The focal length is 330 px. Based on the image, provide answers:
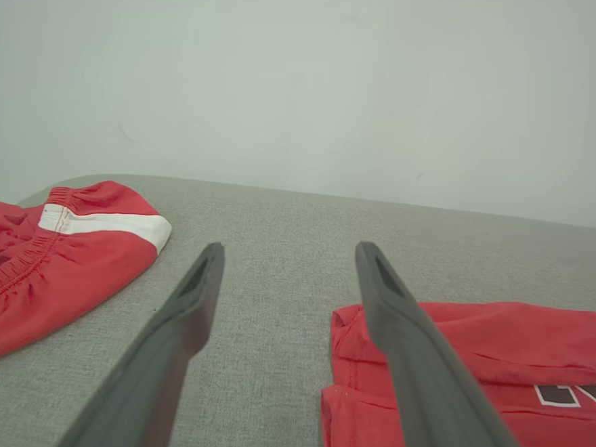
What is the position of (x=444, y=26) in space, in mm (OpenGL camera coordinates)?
(238, 320, -547)

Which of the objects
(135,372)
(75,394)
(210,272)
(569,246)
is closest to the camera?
(135,372)

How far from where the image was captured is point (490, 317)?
240mm

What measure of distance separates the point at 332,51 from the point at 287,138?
16.1 centimetres

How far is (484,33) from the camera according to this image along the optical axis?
551 mm

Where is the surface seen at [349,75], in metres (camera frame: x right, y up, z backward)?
(0.088, 0.254, -0.576)

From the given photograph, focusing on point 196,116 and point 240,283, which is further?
point 196,116

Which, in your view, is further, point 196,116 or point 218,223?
point 196,116

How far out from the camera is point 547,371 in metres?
0.216

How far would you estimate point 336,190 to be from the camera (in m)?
0.665

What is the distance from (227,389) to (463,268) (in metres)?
0.258

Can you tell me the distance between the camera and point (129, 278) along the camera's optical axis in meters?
0.256

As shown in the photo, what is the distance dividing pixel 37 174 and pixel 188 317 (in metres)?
0.775

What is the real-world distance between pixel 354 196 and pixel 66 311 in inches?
21.49

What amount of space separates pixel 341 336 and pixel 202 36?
54.2 cm

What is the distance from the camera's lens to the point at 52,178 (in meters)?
0.648

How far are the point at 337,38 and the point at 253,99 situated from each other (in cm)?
17.1

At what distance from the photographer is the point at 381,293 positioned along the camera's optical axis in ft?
0.268

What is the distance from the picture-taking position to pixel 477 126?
0.614 metres

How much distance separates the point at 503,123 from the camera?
0.612 metres

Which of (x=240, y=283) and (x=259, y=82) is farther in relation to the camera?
(x=259, y=82)

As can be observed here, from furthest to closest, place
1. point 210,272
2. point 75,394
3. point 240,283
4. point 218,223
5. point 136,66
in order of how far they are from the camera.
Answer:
point 136,66 > point 218,223 > point 240,283 > point 75,394 > point 210,272

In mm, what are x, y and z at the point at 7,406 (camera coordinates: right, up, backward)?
(-169, -105, -169)
